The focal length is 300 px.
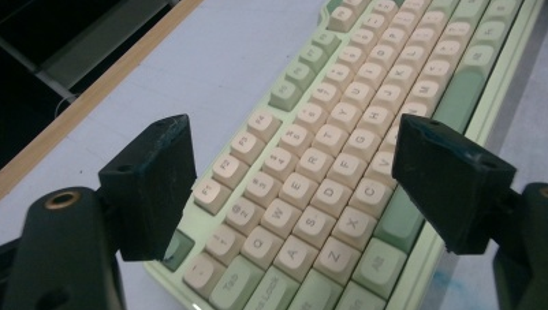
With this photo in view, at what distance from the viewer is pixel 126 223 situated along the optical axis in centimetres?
7.5

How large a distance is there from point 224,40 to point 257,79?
95mm

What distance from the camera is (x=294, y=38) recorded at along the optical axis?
0.985 ft

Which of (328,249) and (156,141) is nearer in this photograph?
(156,141)

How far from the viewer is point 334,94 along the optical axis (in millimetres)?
194

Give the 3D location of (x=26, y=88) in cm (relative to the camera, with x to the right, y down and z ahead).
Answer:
(-108.5, -29.4, 130.9)

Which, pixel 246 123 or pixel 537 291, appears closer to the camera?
pixel 537 291

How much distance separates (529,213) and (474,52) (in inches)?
6.17

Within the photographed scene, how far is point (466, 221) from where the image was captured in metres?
0.074

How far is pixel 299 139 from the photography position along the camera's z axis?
18.2 centimetres

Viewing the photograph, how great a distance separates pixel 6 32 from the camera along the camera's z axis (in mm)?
1198

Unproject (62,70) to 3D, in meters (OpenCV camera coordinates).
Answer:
(-0.983, -0.394, 1.381)

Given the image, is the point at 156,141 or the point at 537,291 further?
the point at 156,141

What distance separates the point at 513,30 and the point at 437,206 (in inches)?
7.07

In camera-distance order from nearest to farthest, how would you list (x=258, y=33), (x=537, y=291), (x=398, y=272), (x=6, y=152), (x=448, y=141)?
(x=537, y=291), (x=448, y=141), (x=398, y=272), (x=258, y=33), (x=6, y=152)

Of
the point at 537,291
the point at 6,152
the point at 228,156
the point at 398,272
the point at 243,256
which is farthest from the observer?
the point at 6,152

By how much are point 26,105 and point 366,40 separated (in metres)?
1.631

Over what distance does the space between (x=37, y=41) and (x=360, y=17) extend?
1556mm

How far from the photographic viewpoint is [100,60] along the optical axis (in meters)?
1.491

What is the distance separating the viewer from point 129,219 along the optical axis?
7.5 centimetres

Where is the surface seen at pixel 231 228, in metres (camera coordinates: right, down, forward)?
(-0.023, 0.041, 0.165)

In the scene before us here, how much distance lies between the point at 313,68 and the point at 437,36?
0.087m

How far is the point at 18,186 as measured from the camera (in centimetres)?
31.6
